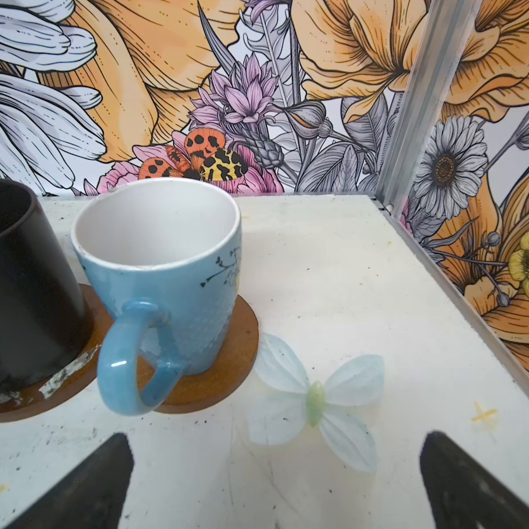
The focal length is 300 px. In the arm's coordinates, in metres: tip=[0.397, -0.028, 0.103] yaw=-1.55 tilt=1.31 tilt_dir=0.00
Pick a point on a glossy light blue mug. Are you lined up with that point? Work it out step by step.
Glossy light blue mug: pixel (164, 283)
Where the gripper would land if lowered straight down: (261, 525)
Gap right in the picture ~ -0.049 m
Gap up in the picture ~ 0.059 m
Picture right, in the arm's axes = (cos(yaw), sin(yaw)) = (cos(-1.55), sin(-1.55)) = (0.021, -1.000)
Picture up, in the arm's axes = (-sin(yaw), cos(yaw)) = (1.000, 0.021)
Move = gap right * picture right + gap up * picture up = -0.049 * (0.021, -1.000) + 0.059 * (1.000, 0.021) = (0.058, 0.050) m
Target = tip + move = (0.397, -0.028) + (0.058, 0.050) = (0.455, 0.022) m
Distance to move = sqrt(0.058**2 + 0.050**2) = 0.077 m
Lined up (within 0.02 m)? 0.077 >= 0.02, so no
